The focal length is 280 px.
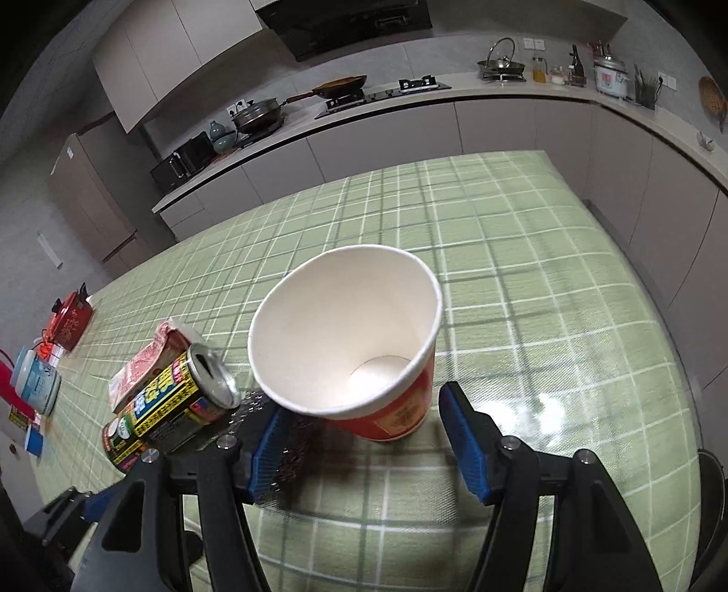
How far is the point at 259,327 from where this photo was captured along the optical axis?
0.11 m

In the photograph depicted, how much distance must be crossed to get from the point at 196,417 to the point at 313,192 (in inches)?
13.05

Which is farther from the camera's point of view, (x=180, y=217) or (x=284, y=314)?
(x=180, y=217)

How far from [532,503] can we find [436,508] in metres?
0.08

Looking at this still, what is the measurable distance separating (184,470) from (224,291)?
0.835ft

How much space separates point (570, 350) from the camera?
0.14 m

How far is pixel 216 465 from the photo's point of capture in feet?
0.20

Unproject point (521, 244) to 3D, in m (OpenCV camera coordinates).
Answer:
(0.127, -0.056, 0.197)

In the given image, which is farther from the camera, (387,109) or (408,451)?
(387,109)

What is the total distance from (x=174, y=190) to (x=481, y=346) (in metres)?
2.37

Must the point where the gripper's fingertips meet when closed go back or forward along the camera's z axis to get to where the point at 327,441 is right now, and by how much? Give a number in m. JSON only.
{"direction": "forward", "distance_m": 0.021}

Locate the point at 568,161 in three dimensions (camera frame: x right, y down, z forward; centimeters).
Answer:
(119.4, -88.5, 112.7)

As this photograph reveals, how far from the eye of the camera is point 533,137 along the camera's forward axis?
1.08 meters

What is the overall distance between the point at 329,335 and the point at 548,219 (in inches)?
8.59

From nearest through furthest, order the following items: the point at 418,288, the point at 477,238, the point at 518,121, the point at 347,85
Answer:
the point at 418,288 < the point at 477,238 < the point at 518,121 < the point at 347,85

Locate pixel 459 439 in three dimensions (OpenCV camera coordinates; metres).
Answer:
(0.034, 0.045, 0.088)

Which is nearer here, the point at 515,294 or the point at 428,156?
the point at 515,294

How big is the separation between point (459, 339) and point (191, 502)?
22.4 cm

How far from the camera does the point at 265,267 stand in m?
0.28

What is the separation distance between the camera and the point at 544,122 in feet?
3.24

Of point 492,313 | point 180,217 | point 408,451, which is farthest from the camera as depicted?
point 180,217

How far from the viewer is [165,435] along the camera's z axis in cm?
14.4

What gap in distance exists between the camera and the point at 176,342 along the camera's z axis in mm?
192

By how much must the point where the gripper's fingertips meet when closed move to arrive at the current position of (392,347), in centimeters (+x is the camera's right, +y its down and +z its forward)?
(1.4, -1.7, 2.5)

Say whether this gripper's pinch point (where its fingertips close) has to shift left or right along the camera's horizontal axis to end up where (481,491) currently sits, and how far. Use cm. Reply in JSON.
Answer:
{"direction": "right", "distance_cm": 3.2}

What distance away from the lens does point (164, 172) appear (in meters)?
1.51

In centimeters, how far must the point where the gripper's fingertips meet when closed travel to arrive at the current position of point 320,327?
3.8
